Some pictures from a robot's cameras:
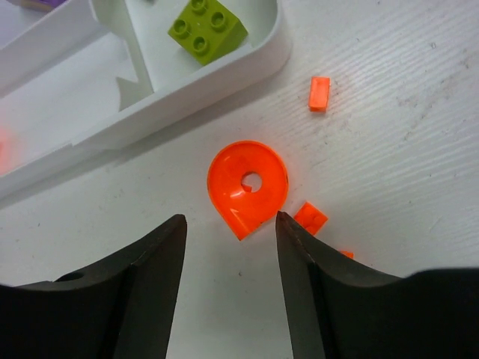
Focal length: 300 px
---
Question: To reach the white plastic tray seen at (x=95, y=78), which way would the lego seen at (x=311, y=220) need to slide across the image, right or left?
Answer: left

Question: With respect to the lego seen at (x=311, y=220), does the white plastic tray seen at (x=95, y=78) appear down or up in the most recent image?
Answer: up

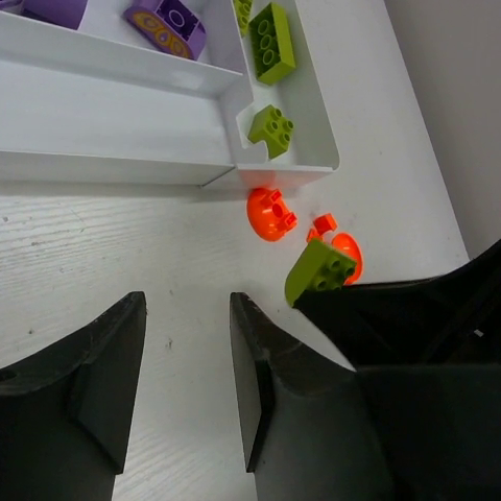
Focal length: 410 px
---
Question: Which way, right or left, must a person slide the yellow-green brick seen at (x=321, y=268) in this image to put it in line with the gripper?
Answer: left

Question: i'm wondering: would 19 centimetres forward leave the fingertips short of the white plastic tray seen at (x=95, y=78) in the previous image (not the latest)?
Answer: nope

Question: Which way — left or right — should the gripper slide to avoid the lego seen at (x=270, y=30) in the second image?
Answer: left

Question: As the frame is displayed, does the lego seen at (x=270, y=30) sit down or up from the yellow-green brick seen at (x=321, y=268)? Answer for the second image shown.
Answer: up

